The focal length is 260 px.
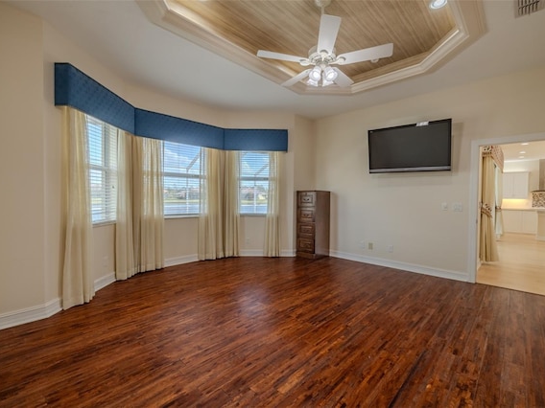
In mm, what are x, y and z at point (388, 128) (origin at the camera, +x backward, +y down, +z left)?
(-4525, -1320, -2031)

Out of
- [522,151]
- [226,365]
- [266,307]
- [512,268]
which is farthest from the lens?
[522,151]

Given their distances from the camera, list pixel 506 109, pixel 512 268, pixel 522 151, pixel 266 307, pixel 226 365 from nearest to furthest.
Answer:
pixel 226 365 → pixel 266 307 → pixel 506 109 → pixel 512 268 → pixel 522 151

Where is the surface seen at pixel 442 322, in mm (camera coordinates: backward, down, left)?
(-2638, 1219, -1752)

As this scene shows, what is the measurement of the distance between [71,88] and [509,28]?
4580 mm

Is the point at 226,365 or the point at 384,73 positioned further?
the point at 384,73

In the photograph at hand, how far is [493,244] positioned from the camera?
500 cm

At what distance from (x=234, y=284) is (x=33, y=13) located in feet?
12.1

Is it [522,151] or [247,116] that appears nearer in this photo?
[247,116]

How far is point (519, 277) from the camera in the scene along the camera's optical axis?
4.08m

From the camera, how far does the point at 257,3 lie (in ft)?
8.58

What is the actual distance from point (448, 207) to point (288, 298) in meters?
2.93

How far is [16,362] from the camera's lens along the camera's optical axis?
6.64ft

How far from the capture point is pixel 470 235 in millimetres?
3847

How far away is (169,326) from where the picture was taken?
258 cm

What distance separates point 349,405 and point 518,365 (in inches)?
57.5

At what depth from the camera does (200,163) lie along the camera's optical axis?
5049mm

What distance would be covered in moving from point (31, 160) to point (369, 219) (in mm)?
4936

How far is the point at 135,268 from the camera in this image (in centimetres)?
419

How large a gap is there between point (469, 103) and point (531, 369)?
3508mm

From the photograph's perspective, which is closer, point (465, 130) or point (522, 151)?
point (465, 130)

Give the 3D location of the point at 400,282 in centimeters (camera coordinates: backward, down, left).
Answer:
(-390, 118, -194)

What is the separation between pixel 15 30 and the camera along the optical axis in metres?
2.53
